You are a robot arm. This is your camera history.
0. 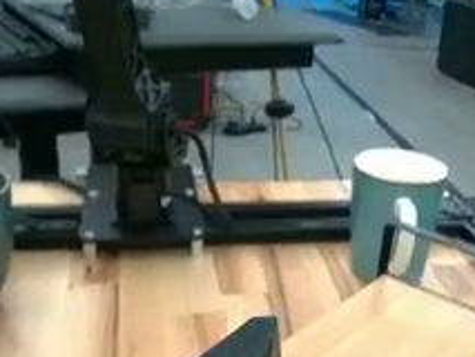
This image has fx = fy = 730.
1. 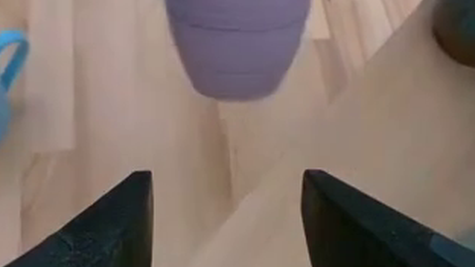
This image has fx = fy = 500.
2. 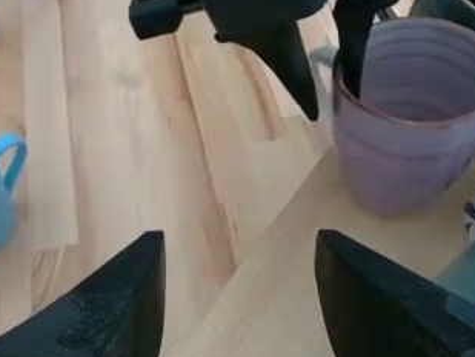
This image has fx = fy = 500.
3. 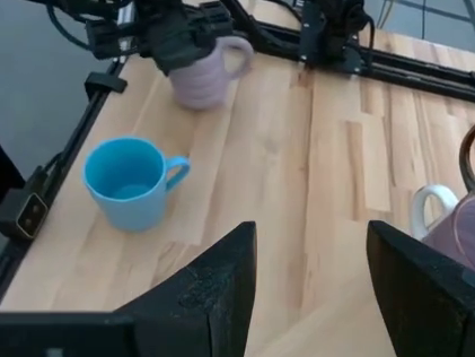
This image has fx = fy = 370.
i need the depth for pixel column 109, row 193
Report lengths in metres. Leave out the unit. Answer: 0.48
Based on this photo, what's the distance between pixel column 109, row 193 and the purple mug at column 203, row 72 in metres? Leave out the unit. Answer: 0.22
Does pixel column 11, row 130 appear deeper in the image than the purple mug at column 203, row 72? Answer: yes
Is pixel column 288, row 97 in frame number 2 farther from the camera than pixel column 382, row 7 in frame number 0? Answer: no
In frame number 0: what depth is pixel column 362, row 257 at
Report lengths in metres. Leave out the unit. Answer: 0.73
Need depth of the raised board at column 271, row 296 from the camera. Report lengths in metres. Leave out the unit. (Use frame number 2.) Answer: 0.31
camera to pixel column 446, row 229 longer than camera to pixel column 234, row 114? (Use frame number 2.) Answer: no
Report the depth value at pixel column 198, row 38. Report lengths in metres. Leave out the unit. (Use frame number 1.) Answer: 0.26
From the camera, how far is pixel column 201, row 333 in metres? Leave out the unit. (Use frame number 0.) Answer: 0.63
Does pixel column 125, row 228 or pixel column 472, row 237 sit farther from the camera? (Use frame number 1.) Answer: pixel column 472, row 237
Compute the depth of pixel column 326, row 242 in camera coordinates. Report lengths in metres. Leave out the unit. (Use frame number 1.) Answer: 0.10
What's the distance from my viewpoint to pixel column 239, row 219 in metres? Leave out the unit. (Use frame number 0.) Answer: 0.83
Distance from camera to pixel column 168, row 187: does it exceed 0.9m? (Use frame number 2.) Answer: no
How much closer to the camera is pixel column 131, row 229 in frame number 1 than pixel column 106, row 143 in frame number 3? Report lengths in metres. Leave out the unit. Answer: 0.36
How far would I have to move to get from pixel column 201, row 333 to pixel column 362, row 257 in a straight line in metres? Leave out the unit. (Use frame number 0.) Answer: 0.19
